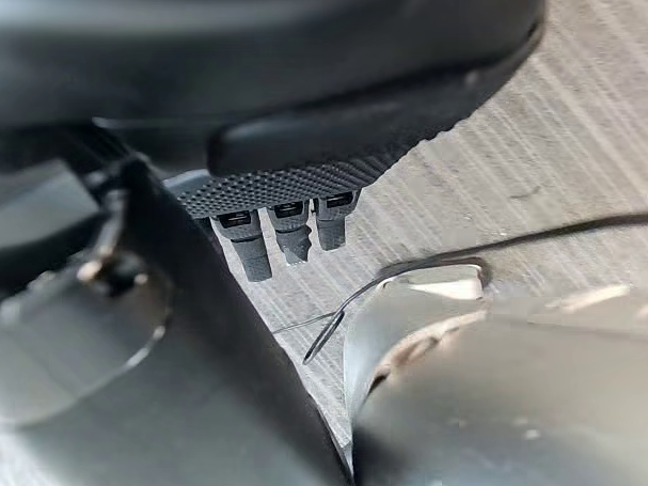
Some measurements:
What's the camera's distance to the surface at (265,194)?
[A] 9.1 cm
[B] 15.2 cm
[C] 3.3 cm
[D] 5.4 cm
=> A
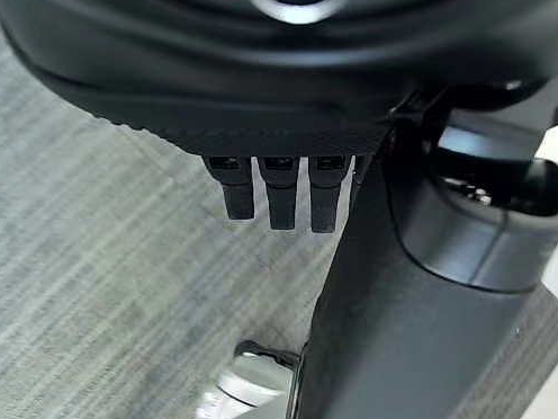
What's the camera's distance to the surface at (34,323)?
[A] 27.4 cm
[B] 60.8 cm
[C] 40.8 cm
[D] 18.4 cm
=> B
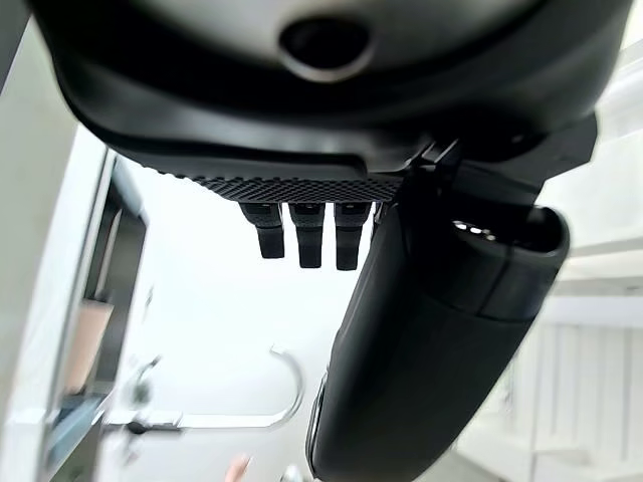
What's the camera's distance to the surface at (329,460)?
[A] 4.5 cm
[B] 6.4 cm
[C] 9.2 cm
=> C
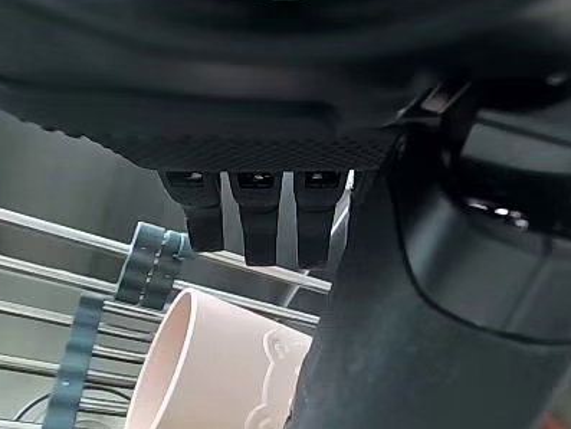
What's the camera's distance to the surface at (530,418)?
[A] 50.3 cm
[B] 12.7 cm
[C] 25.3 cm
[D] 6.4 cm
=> D
